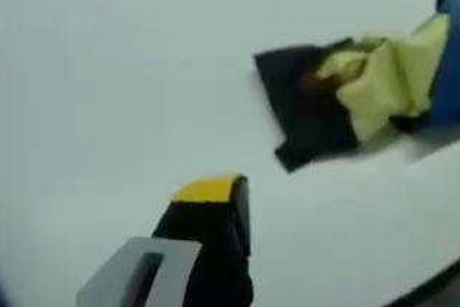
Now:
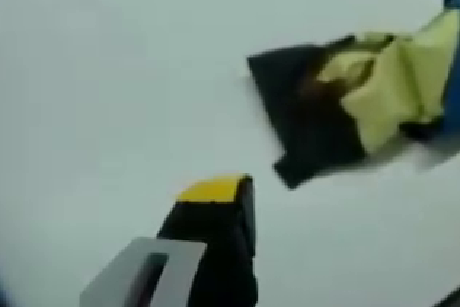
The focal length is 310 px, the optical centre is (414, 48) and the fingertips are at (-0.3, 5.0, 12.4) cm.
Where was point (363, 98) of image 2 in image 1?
[356, 91]
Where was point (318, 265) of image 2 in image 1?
[311, 242]
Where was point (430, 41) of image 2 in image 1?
[419, 42]
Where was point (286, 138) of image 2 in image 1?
[286, 126]
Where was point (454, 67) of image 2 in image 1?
[441, 65]
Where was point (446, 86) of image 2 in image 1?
[433, 82]
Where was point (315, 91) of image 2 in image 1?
[315, 85]
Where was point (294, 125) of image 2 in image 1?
[295, 114]
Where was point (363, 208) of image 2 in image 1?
[355, 192]
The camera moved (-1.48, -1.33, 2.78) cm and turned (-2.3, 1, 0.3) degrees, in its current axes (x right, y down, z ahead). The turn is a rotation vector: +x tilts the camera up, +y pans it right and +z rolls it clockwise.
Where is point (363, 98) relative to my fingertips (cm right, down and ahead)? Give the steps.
Same point in image 1: (356, 91)
Lens distortion: small
Without the rotation = (356, 91) rotated by (2.3, -1, -0.3) degrees = (351, 79)
Shift in y = 79 − 98 = -19 px
Pixels from centre = 79 − 48 = 31 px
Depth = (focal length × move down − pixels from centre × move ahead) / shift = (310 × (-1.33) − 31 × 2.78) / (-19) = (-412.3 − 86.18) / (-19) = -498.48 / (-19) = 26.2 cm
Right of the camera = (x − centre x) × depth / focal length = (363 − 414) × 26.2 / 310 = -4.3 cm
Down from the camera = (y − centre y) × depth / focal length = (98 − 48) × 26.2 / 310 = 4.2 cm
From the fingertips = (right, down, depth) − fingertips = (-4.3, 4.2, 26.2) − (-0.3, 5.0, 12.4) = (-4.0, -0.8, 13.8) cm
Between the fingers? no
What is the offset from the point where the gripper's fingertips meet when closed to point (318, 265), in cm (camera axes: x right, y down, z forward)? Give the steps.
Same point in image 1: (311, 242)
Lens distortion: too large to triangulate
Depth by eye ≈ 18.5 cm
Right of the camera ≈ -7.4 cm
Down from the camera ≈ 16.5 cm
From the fingertips = (right, down, depth) − fingertips = (-7.4, 16.5, 18.5) − (-0.3, 5.0, 12.4) = (-7.1, 11.5, 6.1) cm
Between the fingers? no
